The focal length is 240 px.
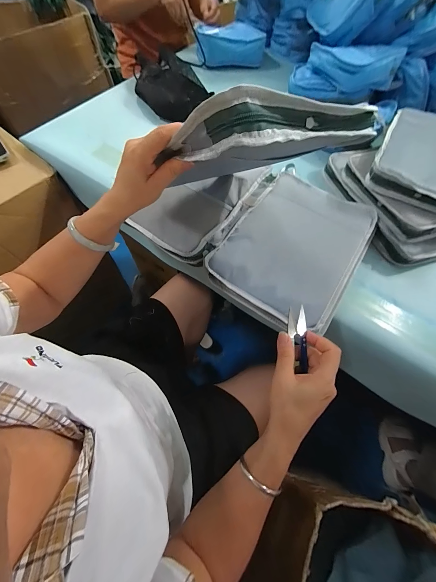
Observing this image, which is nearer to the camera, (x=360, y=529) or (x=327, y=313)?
(x=327, y=313)

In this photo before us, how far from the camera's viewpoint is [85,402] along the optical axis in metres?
0.255

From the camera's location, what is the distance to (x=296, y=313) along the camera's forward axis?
0.387m

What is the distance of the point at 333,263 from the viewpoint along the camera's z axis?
1.450ft

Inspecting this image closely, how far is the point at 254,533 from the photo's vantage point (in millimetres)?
266

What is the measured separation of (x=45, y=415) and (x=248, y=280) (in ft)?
1.041

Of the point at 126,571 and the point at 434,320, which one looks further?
the point at 434,320

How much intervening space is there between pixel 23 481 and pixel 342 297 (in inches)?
18.01

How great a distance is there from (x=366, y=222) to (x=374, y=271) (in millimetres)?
98

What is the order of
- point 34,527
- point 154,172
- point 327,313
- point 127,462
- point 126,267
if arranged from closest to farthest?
1. point 34,527
2. point 127,462
3. point 154,172
4. point 327,313
5. point 126,267

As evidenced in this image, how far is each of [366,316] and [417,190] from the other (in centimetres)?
25.2

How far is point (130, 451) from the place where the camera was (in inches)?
9.71

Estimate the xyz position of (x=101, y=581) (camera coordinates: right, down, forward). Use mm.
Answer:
(-79, 196, 161)

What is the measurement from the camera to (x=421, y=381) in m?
0.370

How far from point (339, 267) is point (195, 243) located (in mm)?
268

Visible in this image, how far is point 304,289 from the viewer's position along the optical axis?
41.4cm

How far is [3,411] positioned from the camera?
179 millimetres

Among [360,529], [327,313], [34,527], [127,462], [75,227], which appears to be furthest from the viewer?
[360,529]

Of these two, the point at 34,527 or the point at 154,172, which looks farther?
the point at 154,172

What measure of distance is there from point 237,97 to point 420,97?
0.753m

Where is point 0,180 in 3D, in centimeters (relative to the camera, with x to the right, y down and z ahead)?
(-53.3, -27.2, 58.4)

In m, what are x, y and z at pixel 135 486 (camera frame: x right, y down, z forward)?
(-0.077, 0.182, 0.221)

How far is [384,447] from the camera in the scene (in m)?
0.851
